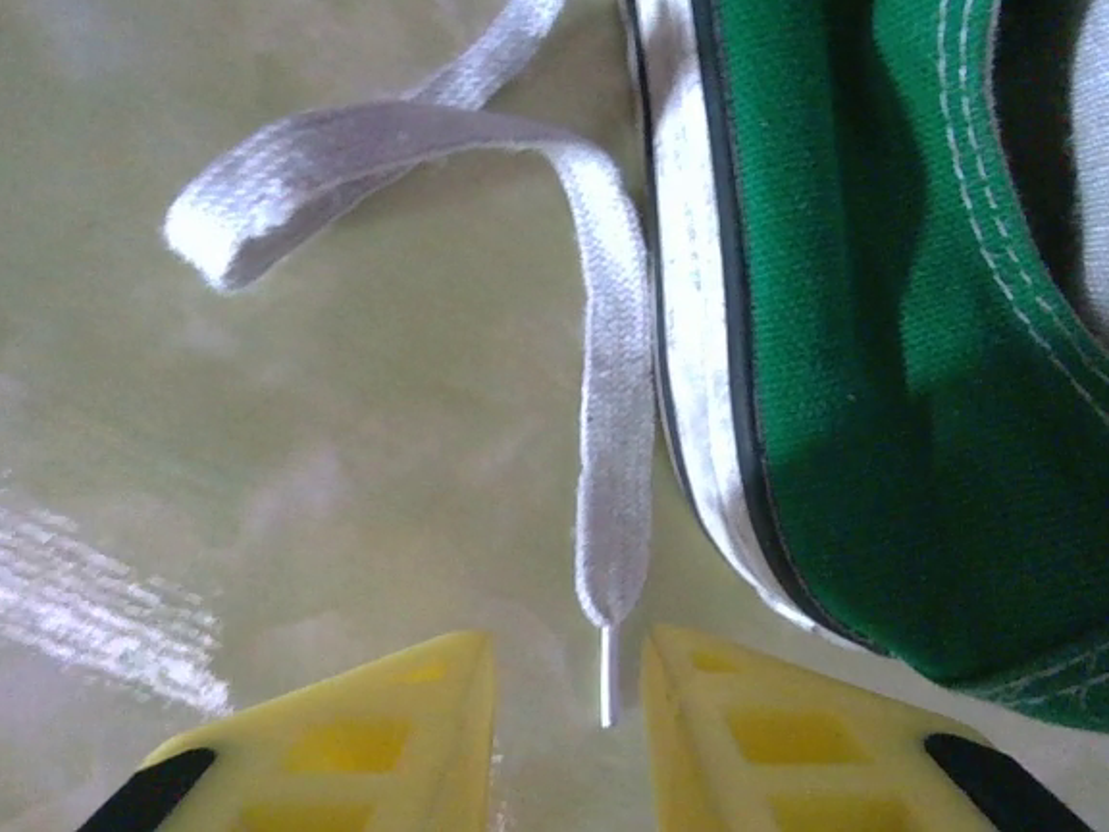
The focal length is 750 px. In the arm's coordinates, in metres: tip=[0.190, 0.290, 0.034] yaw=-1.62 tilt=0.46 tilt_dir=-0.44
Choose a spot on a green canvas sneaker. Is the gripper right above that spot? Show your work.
Green canvas sneaker: pixel (917, 451)
Going straight down, the gripper lands at: (539, 604)
Gap right in the image ≈ 0.042 m
Gap up in the image ≈ 0.025 m
Image right, in the arm's axes = (cos(yaw), sin(yaw)) = (cos(-1.62), sin(-1.62)) = (-0.049, -0.999)
Image up, in the arm's axes = (-sin(yaw), cos(yaw)) = (0.999, -0.049)
Move = gap right · image right + gap up · image up = 0.042 · (-0.049, -0.999) + 0.025 · (0.999, -0.049) = (0.023, -0.043) m
Goal = tip + move = (0.190, 0.290) + (0.023, -0.043) = (0.213, 0.247) m
Length of the move = √(0.023² + (-0.043)²) = 0.049 m
Lined up (within 0.02 m)? 0.049 ≥ 0.02, so no
